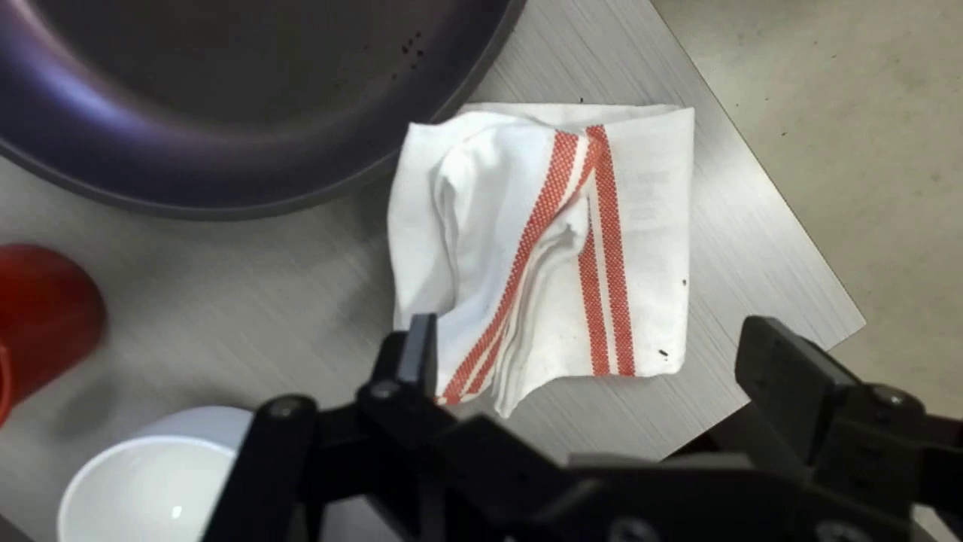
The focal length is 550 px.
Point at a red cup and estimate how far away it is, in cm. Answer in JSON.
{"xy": [51, 302], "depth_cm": 29.1}
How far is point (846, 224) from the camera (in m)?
1.31
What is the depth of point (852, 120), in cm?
124.3
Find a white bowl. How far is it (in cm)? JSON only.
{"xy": [141, 494], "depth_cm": 32.6}
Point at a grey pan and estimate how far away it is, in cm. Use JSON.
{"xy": [205, 110], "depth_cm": 29.6}
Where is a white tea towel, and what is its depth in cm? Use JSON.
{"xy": [539, 208], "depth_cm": 23.2}
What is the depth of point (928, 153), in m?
1.26
